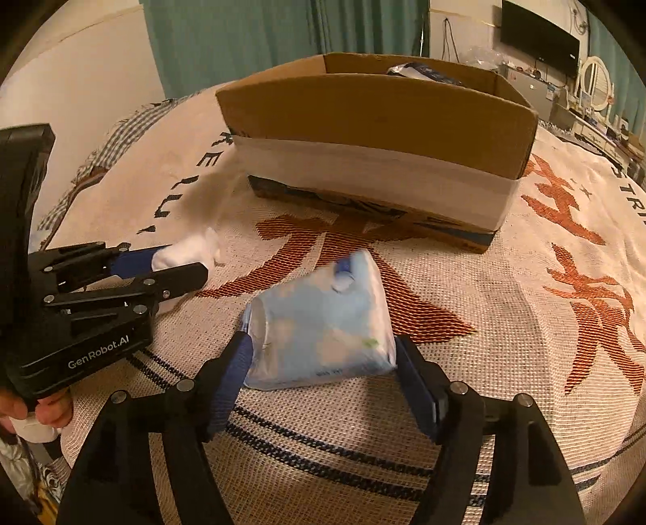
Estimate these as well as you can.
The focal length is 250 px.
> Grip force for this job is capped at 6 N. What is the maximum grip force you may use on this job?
6 N
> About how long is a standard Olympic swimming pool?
A standard Olympic swimming pool is 50 metres long.
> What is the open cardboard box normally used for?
Storing or carrying things
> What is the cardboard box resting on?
The cardboard box is resting on the cream woven cloth with red-brown figures.
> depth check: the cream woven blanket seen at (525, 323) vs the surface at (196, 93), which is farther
the surface at (196, 93)
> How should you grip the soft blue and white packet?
Close your jaws gently around its sides so you don't squash or tear it.
